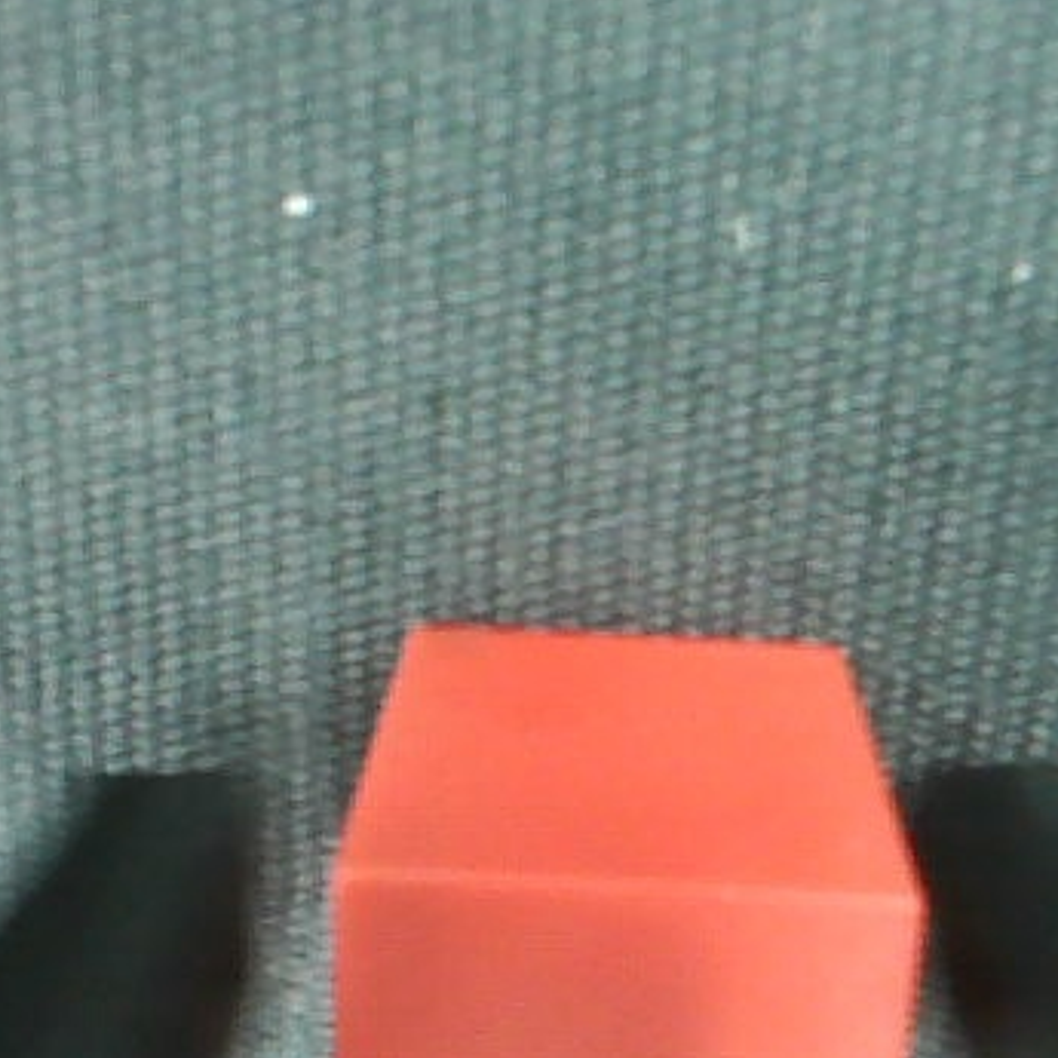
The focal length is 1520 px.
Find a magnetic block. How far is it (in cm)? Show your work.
Location: (630, 918)
Opposite edges: (338, 936), (921, 936)
Size in pixels = 921 - 338 = 583 px
Physical size ≈ 3.4 cm
Distance from the camera = focal length * physical size / size in pixels = 1520 * 3.4 / 583 = 8.9 cm
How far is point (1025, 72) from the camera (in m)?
0.104
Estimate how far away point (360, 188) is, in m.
0.112
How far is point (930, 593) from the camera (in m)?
0.118
